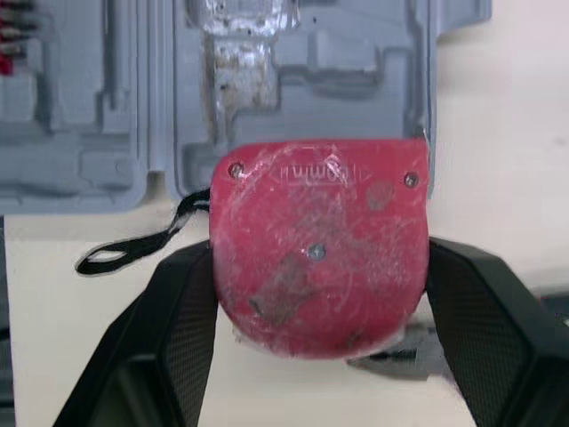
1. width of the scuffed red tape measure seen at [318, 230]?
I'd put it at 5.5 cm.
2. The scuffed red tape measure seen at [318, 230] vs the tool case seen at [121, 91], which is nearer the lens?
That's the scuffed red tape measure.
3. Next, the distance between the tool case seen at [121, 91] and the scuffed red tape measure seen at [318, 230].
Looks like 12.2 cm.
